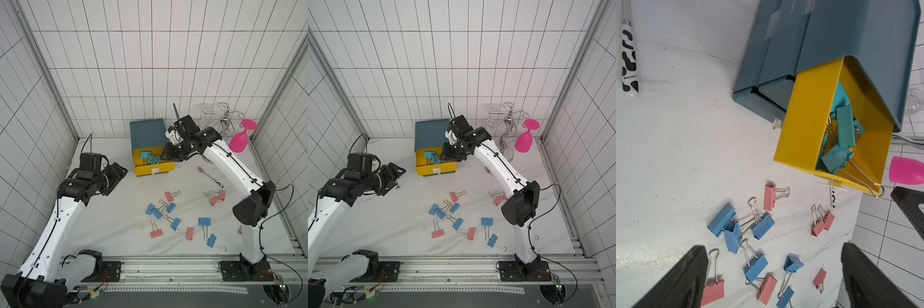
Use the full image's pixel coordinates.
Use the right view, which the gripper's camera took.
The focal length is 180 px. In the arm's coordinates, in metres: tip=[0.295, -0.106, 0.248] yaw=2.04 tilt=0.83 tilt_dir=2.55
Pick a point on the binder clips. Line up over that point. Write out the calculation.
Binder clips: at (845, 129)
Spot straight below the gripper: (660, 175)
Offset right in the picture ≈ 0.152 m
Offset up in the picture ≈ 0.063 m
Picture right, in the arm's axes = (cos(yaw), sin(yaw)) = (cos(2.04), sin(2.04)) = (-0.452, 0.892)
Picture up, in the arm's axes = (-sin(yaw), cos(yaw)) = (-0.892, -0.452)
Move = offset right · picture right + offset up · picture up = 0.152 · (-0.452, 0.892) + 0.063 · (-0.892, -0.452) = (-0.125, 0.107) m
Target = tip + move = (0.295, -0.106) + (-0.125, 0.107) = (0.170, 0.001) m
Length of the move = √((-0.125)² + 0.107²) = 0.165 m
Already lined up (within 0.02 m)? 0.165 ≥ 0.02, so no
